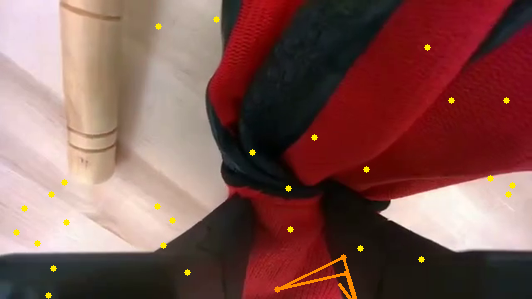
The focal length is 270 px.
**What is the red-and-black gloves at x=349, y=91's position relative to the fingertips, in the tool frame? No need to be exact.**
1 inch right, 2 inches up, 1 inch back

